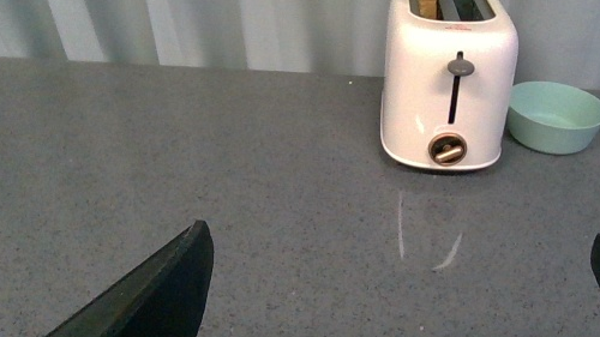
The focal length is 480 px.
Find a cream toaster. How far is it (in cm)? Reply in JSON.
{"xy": [450, 65], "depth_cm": 43.1}
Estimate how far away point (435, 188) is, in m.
0.511
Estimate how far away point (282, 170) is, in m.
0.534
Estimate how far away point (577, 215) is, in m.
0.480
